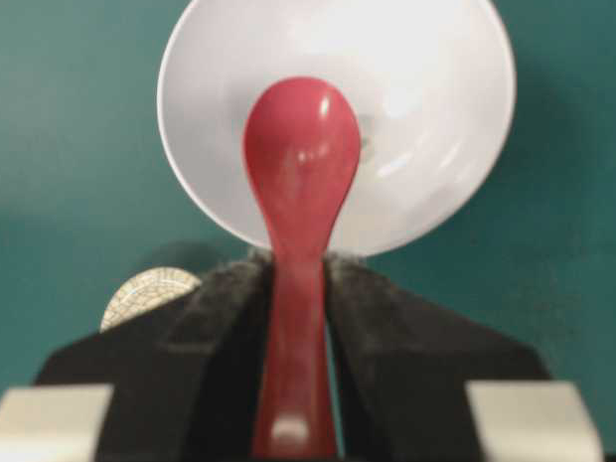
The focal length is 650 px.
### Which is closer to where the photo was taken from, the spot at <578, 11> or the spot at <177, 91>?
spot at <177, 91>

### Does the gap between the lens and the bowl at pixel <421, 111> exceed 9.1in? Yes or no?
Yes.

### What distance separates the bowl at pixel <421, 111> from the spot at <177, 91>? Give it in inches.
4.7

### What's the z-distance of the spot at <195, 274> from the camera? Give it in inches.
13.2

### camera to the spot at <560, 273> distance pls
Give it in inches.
12.2

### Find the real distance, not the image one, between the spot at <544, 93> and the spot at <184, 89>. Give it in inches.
7.2

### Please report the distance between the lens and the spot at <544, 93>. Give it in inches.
13.1

